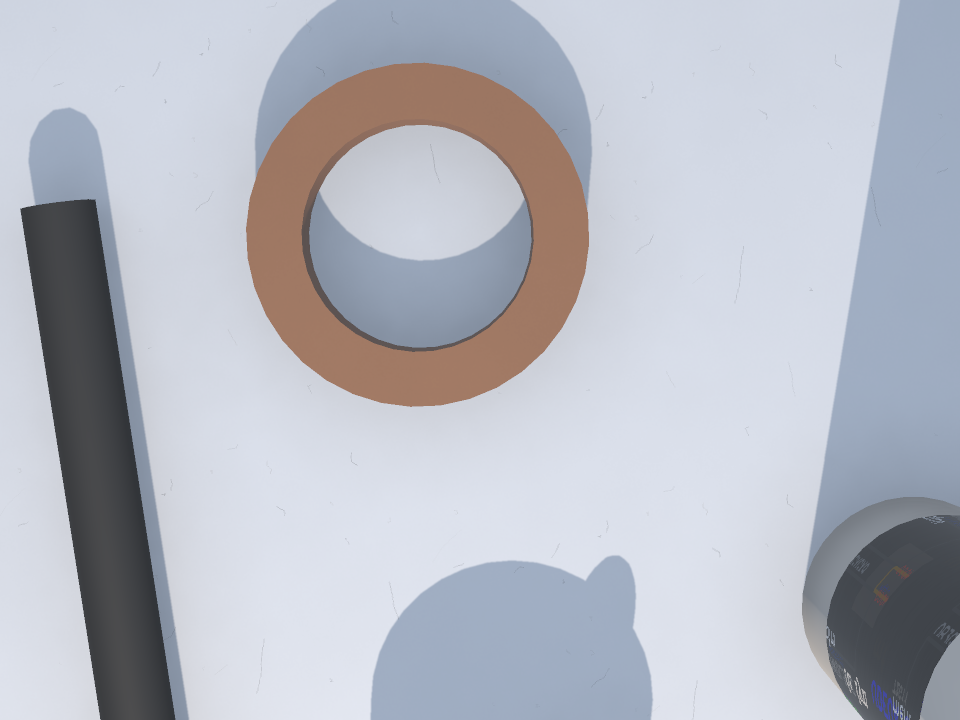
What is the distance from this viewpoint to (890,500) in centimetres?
55.9

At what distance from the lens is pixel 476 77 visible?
0.53m

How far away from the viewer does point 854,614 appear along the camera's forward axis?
0.49 meters

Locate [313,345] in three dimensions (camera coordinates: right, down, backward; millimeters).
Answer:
(-55, -5, -534)

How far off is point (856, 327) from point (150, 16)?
263 mm

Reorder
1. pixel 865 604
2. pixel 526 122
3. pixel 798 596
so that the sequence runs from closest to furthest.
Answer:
pixel 865 604 → pixel 526 122 → pixel 798 596

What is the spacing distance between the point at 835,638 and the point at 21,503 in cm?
27.7

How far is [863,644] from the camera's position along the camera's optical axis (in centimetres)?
47.7

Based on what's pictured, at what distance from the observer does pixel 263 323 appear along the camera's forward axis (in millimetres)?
557

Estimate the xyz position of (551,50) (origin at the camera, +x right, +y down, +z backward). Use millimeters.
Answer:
(24, -105, -551)

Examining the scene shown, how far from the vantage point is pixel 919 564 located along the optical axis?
0.47m

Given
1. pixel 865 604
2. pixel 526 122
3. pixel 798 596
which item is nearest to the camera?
pixel 865 604

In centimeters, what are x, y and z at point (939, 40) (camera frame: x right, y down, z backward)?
(15.6, -10.8, -55.1)

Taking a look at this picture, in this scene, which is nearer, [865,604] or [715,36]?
[865,604]

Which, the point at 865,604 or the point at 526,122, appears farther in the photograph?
the point at 526,122

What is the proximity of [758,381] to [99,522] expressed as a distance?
227 mm

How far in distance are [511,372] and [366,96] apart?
0.10m

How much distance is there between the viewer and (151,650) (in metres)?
0.54

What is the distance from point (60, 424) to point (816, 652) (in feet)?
0.87

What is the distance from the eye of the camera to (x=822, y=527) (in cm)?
56.2

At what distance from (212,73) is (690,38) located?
6.40 inches

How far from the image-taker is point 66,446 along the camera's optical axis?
536 mm
